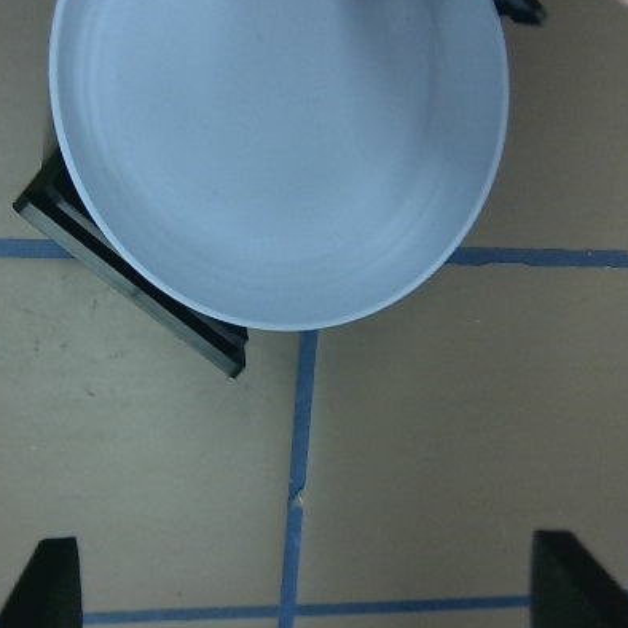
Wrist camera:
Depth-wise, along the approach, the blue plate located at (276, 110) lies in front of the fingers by 18.5 centimeters.
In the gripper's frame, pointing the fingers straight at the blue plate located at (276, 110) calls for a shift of 0.3 centimeters to the right and 11.9 centimeters up.
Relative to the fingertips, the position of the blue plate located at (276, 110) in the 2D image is higher.
